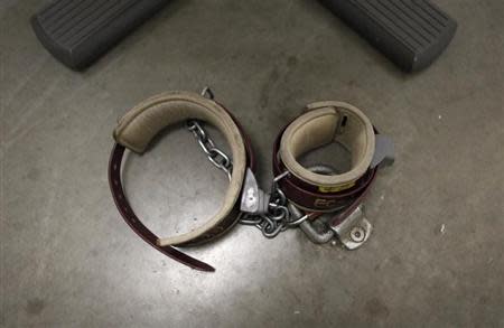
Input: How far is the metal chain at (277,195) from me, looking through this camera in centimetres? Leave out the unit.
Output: 58.1
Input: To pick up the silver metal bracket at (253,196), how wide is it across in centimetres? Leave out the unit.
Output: 2.0
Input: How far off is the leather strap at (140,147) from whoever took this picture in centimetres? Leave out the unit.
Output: 61.2
